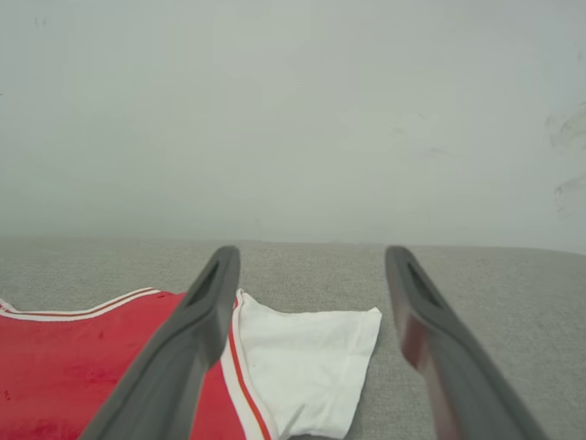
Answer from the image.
Camera-to-garment at (15, 391) range in inches?
=> 9.8 in.
Camera-to-spot at (31, 335) range in inches?
=> 12.0 in.
Camera-to-spot at (365, 92) range in inches?
=> 19.9 in.
Camera-to-spot at (37, 422) range in inches?
=> 8.8 in.
